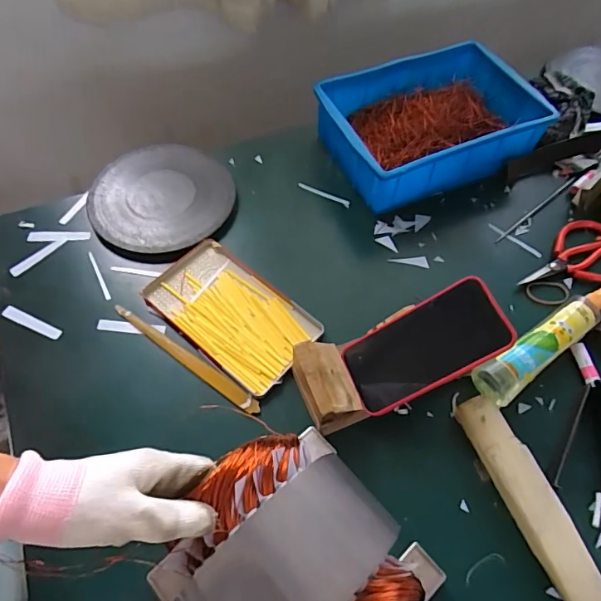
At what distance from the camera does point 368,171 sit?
24.36 inches

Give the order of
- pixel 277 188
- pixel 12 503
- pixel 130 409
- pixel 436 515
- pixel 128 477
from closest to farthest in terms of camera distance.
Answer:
pixel 12 503, pixel 128 477, pixel 436 515, pixel 130 409, pixel 277 188

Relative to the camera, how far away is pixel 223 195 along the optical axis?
641 millimetres

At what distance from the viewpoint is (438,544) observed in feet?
1.452

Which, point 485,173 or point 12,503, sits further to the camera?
point 485,173

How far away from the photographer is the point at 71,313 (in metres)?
0.554

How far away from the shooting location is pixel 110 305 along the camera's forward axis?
0.559 m

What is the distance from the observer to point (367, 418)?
505 mm

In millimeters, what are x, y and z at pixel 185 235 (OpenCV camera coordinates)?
(-146, -83, 597)

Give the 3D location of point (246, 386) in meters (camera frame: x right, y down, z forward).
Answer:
(-0.058, 0.094, 0.513)

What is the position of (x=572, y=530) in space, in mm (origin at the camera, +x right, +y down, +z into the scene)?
(248, 209, 428)

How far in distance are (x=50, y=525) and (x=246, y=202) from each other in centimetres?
47.5

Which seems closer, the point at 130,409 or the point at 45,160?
the point at 130,409

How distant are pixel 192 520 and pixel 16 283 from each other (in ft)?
1.425

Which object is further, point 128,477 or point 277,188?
point 277,188

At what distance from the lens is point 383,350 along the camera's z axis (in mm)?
494

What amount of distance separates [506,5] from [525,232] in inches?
26.20

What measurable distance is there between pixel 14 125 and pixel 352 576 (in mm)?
1028

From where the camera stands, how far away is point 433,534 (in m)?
0.446

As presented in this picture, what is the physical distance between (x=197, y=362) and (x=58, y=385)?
153 millimetres

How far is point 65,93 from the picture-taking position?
90.2 cm

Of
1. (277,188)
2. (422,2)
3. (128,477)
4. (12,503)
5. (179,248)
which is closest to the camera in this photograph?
(12,503)

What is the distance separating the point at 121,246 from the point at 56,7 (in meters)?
0.478
